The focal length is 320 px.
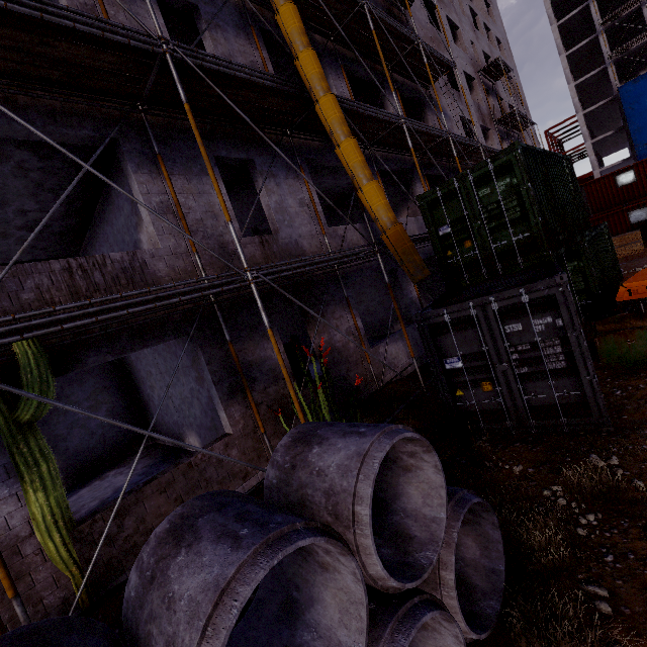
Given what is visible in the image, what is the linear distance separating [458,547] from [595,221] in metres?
27.2

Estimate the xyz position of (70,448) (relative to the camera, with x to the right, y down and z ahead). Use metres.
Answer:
(-8.60, 4.24, 10.98)

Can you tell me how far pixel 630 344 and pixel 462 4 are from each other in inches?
1353

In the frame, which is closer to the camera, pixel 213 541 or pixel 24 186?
pixel 213 541

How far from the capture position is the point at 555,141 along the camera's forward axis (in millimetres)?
52406

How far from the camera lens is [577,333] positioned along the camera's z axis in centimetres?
498

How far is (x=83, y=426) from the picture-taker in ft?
37.2

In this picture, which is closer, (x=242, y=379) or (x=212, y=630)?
(x=212, y=630)

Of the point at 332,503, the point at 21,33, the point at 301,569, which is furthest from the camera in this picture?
the point at 21,33

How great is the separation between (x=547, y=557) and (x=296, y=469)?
293 centimetres

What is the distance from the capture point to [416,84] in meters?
16.8

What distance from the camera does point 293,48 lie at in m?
6.51

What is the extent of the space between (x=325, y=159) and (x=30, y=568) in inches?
444

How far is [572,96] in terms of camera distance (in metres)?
43.8

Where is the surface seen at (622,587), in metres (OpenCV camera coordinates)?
(2.79, 2.47, 3.02)

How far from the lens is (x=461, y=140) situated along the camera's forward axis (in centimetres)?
1459

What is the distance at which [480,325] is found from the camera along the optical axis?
572 centimetres

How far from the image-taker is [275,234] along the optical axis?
8.45m

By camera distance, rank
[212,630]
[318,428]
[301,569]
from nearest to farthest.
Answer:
[212,630] < [301,569] < [318,428]

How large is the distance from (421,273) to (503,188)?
3.04 m

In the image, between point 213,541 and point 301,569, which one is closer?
point 213,541

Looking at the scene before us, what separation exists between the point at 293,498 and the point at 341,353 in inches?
256

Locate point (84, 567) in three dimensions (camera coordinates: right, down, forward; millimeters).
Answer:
(-3511, 3585, 4750)
